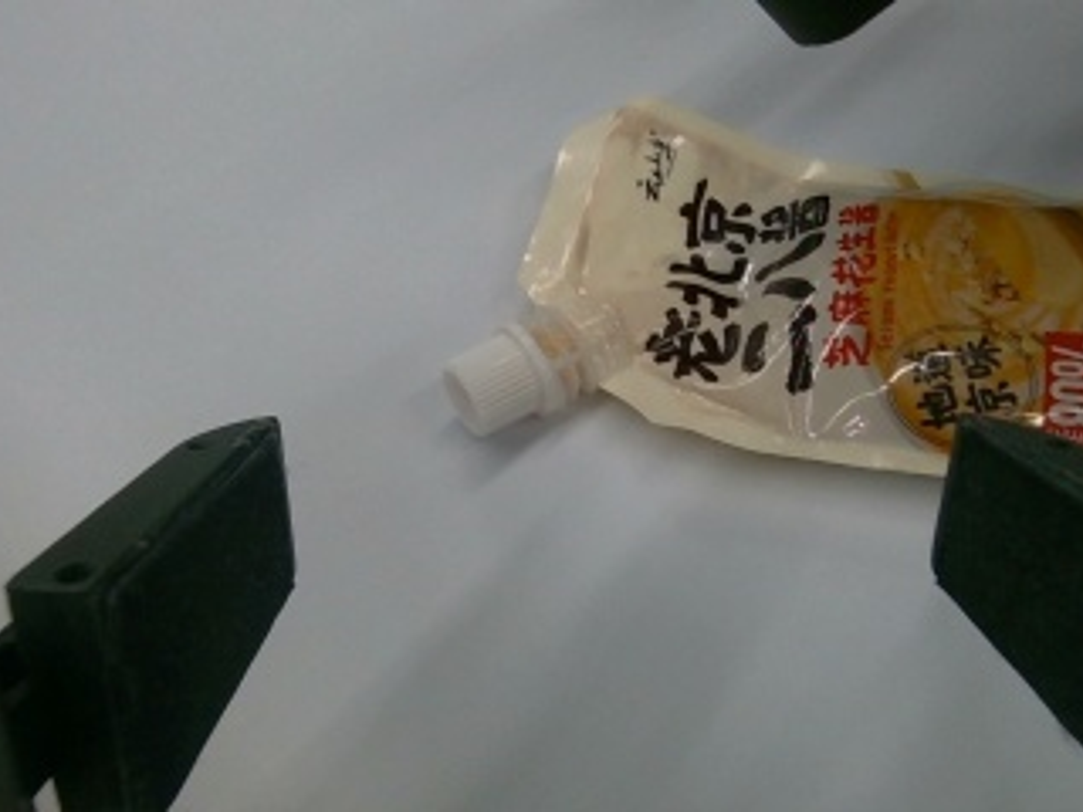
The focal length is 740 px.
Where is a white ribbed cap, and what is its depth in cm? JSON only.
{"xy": [502, 387], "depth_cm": 14.6}
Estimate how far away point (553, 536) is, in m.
0.143
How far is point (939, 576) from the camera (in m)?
0.092
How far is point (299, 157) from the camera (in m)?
0.213
